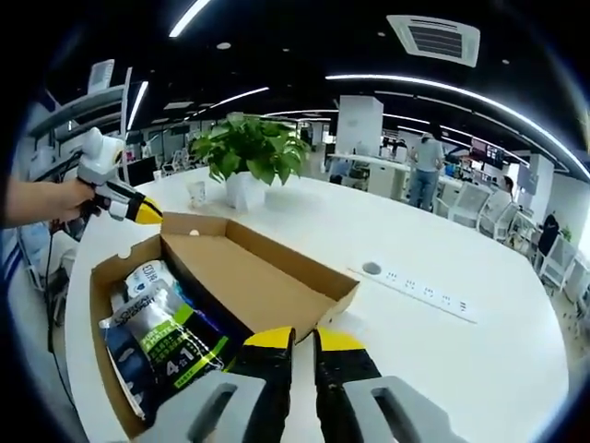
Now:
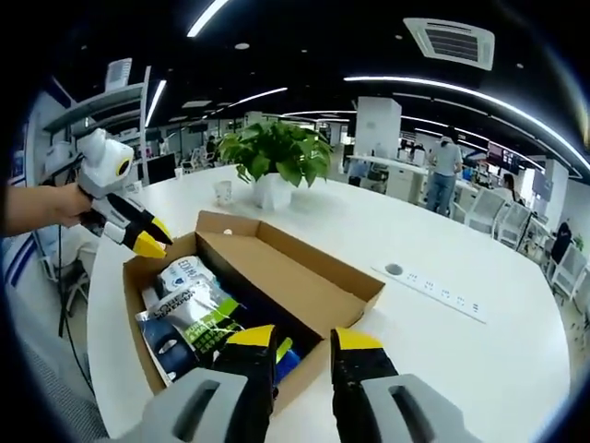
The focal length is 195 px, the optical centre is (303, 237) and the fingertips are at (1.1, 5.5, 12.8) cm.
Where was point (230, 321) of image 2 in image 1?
[184, 329]
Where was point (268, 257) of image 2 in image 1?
[237, 258]
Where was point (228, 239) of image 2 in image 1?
[193, 241]
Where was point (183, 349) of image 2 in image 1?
[140, 358]
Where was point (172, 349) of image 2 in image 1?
[130, 358]
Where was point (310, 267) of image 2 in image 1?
[281, 267]
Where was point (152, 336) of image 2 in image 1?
[113, 344]
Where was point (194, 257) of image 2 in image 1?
[159, 262]
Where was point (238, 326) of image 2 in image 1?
[191, 334]
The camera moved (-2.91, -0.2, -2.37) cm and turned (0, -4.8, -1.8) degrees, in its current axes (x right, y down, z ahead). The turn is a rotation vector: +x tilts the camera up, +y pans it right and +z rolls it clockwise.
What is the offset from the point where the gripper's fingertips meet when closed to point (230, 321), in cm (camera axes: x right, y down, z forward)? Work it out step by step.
In image 1: (184, 329)
Lens distortion: too large to triangulate
Depth ≈ 18.4 cm
Right of the camera ≈ -7.8 cm
Down from the camera ≈ 9.0 cm
From the fingertips = (right, down, depth) − fingertips = (-7.8, 9.0, 18.4) − (1.1, 5.5, 12.8) = (-8.9, 3.5, 5.6) cm
Is that point where the fingertips would close? no
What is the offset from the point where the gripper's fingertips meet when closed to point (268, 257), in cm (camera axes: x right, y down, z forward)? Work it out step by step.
In image 1: (237, 258)
Lens distortion: too large to triangulate
Depth ≈ 33.0 cm
Right of the camera ≈ -5.9 cm
Down from the camera ≈ 3.6 cm
From the fingertips = (right, down, depth) − fingertips = (-5.9, 3.6, 33.0) − (1.1, 5.5, 12.8) = (-7.0, -1.9, 20.2) cm
Is that point where the fingertips would close? no
